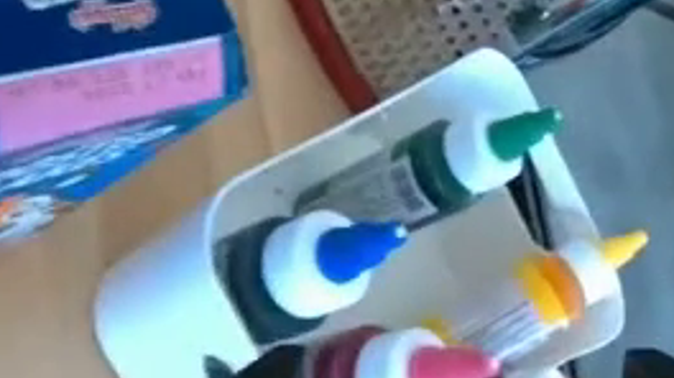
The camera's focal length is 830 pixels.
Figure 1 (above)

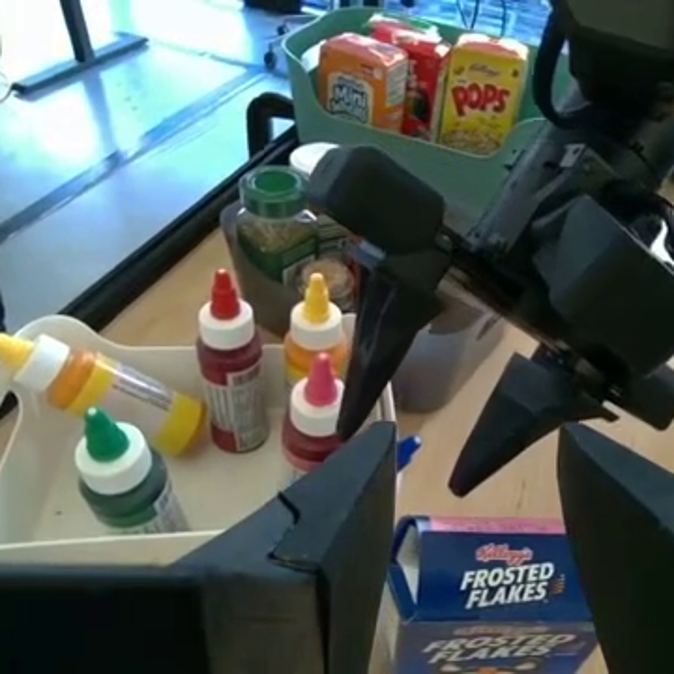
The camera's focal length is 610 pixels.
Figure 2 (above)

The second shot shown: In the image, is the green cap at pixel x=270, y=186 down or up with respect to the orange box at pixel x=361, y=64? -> down
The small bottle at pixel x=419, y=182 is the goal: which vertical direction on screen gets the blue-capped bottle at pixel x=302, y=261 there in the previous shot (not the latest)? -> up
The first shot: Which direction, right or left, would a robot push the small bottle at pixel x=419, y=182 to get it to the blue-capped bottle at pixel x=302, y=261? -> left
